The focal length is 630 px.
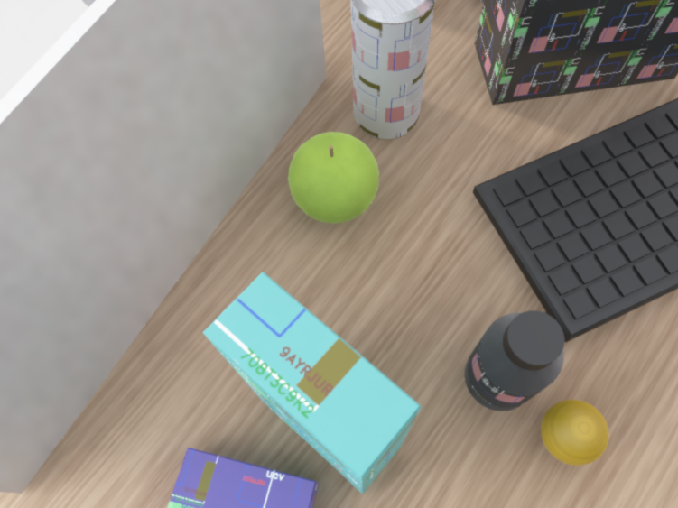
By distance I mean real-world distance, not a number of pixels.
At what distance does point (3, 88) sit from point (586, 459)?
392mm

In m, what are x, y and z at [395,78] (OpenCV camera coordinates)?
(0.039, -0.120, 0.427)

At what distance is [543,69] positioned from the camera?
47.6 cm

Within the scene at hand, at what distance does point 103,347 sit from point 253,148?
0.176 m

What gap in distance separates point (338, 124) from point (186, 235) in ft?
0.514

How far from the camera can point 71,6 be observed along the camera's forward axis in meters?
0.333

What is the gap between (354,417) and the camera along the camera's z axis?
249 millimetres

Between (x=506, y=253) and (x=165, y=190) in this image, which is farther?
(x=506, y=253)

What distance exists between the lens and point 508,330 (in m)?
0.335

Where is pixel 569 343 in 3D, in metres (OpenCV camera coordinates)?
(0.159, 0.062, 0.431)

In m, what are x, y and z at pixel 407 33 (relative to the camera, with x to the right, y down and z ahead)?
(0.043, -0.137, 0.390)

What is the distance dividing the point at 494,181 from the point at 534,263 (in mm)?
69

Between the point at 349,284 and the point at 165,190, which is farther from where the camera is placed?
the point at 349,284

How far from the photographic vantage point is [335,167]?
1.390ft

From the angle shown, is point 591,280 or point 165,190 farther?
point 591,280

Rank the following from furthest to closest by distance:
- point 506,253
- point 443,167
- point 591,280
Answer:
point 443,167 → point 506,253 → point 591,280

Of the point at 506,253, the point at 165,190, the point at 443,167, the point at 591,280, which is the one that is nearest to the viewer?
the point at 165,190

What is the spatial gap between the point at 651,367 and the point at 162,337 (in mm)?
337

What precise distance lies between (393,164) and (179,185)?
0.173 metres

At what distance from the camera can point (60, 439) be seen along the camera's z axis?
0.419m

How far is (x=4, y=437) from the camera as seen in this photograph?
0.359 meters

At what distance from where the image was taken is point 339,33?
0.544m

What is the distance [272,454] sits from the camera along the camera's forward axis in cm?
41.0
